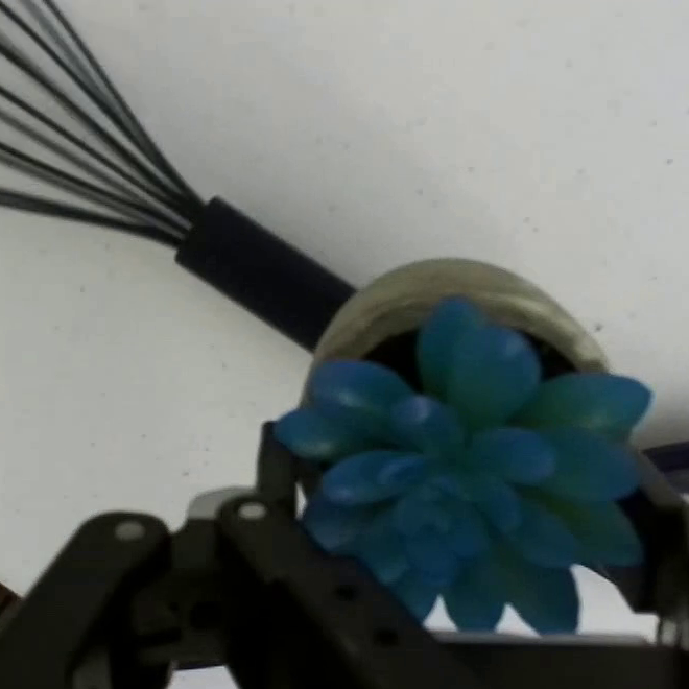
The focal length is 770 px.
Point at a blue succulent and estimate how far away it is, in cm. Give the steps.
Pixel: (479, 468)
Edge pixels: (307, 394), (641, 554)
Apparent span = sqrt((641 - 307)**2 + (554 - 394)**2) = 370 px
Physical span ~ 6.4 cm
Distance from the camera = focal length * physical span / apparent span = 770 * 6.4 / 370 = 13.3 cm
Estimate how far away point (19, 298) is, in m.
0.243
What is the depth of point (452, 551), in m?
0.131
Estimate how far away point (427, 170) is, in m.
0.219
